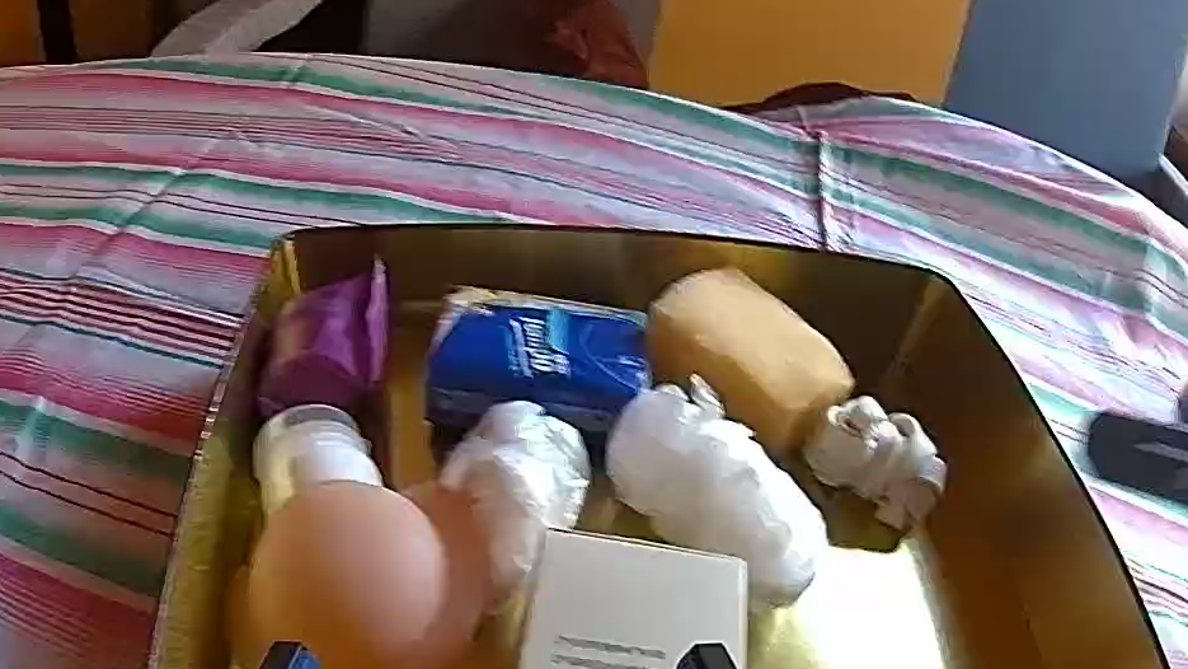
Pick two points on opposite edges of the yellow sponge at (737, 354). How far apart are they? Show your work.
Physical size: about 6.9 cm
Opposite edges: (660, 296), (818, 415)
Apparent size = sqrt((818 - 660)^2 + (415 - 296)^2) = 198 px
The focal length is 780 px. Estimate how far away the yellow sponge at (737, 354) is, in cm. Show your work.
Depth = focal length * physical size / apparent size = 780 * 6.9 / 198 = 27.2 cm
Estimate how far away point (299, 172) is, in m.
0.406
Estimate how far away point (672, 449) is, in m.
0.226
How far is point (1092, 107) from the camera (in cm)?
74.9
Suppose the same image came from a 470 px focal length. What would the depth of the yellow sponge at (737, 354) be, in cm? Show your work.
Depth = focal length * physical size / apparent size = 470 * 6.9 / 198 = 16.4 cm
